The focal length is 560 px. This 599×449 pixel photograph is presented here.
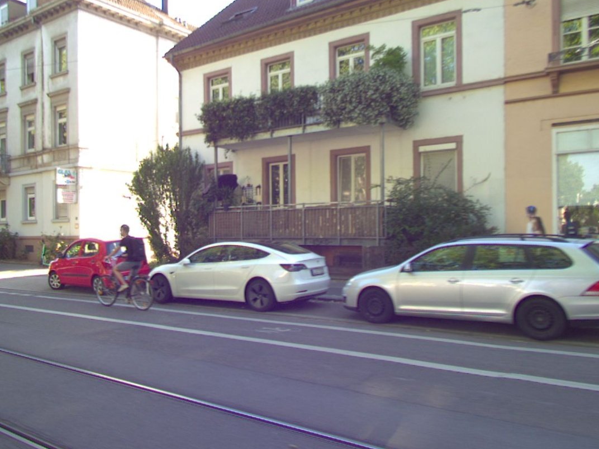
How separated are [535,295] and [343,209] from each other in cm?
762

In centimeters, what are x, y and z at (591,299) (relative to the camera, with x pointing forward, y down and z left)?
(835, 101, -400)

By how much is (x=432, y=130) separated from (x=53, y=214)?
1845cm

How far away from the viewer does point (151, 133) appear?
28.6m

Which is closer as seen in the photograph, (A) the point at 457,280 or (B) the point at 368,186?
(A) the point at 457,280

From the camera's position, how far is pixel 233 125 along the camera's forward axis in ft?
58.2

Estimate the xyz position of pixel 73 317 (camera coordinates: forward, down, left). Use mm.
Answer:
(10412, 1773, 4407)

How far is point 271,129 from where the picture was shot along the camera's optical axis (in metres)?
17.2

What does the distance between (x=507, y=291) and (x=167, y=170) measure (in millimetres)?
13531

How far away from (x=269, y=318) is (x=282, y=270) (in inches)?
37.6

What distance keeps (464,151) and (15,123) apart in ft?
76.3

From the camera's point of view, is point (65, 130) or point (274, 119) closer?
point (274, 119)

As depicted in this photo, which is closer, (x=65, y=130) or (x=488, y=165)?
(x=488, y=165)

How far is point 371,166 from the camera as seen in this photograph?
1704 centimetres

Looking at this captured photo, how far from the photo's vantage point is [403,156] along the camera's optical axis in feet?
54.4

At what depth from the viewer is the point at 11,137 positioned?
92.5ft

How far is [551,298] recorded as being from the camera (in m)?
8.54

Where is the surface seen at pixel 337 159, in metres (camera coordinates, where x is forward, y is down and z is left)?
(17.84, -1.97, -1.16)

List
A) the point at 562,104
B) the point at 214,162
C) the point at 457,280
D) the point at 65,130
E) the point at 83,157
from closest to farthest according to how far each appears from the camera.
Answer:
the point at 457,280, the point at 562,104, the point at 214,162, the point at 83,157, the point at 65,130

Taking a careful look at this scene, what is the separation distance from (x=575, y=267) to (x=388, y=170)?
856 cm

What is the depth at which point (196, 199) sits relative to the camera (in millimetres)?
20825

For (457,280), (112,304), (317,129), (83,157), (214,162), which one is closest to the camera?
(457,280)

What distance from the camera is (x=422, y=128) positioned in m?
16.3
